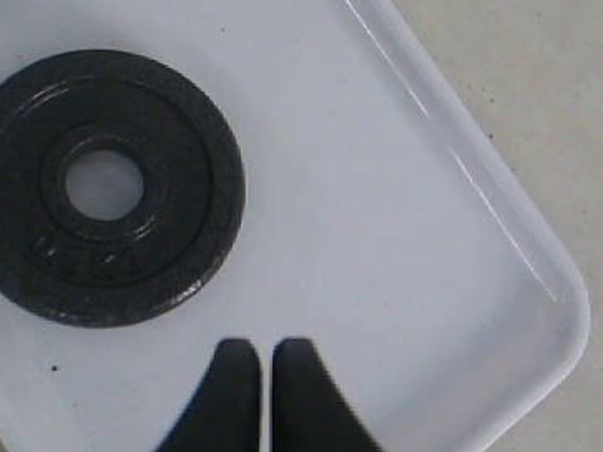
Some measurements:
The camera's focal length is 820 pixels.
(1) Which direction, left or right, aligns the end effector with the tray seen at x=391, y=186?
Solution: right
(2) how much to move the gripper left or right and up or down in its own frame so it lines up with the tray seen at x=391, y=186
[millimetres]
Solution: 44 millimetres right and 39 millimetres down
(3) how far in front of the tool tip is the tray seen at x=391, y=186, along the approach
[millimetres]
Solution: about 184 millimetres
